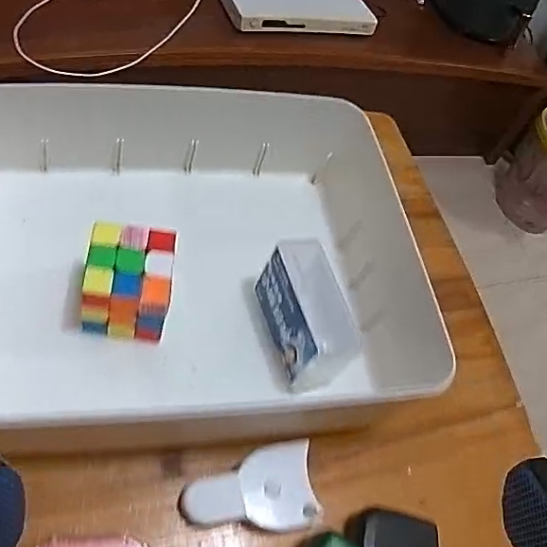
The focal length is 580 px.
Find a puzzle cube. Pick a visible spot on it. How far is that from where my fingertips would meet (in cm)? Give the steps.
Where the fingertips would meet: pixel (258, 450), depth ≈ 13.1 cm
Puzzle cube: pixel (128, 266), depth ≈ 34.7 cm
Forward = object depth - fingertip depth = 34.7 - 13.1 = 21.6 cm
Right of the fingertips ≈ -7.9 cm
Down from the fingertips ≈ -5.4 cm
Total distance = √(forward² + right² + down²) = √(21.6² + (-7.9)² + (-5.4)²) = 23.6 cm
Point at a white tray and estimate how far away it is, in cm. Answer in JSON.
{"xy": [33, 163], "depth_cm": 42.1}
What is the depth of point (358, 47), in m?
1.140
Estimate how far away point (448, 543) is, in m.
0.363
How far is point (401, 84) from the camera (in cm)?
125.0
